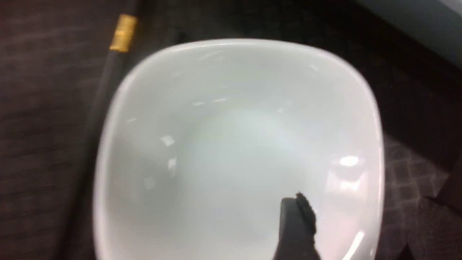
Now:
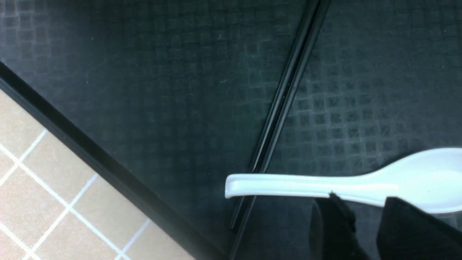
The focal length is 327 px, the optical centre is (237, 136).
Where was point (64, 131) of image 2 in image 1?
out of view
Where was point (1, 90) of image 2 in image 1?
out of view
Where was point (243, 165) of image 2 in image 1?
out of view
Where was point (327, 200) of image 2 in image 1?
on the gripper
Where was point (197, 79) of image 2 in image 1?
out of view
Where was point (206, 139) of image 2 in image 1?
out of view
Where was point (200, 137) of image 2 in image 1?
out of view
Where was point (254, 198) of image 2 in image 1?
out of view
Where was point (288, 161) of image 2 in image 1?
out of view
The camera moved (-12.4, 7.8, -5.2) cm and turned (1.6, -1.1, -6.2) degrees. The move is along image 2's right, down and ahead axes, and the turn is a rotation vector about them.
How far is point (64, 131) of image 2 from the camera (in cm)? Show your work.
Same point in image 1: out of view, so can't triangulate
Depth by eye ≈ 22.9 cm
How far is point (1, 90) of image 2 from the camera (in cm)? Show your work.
Same point in image 1: out of view, so can't triangulate
Depth by eye ≈ 23.5 cm
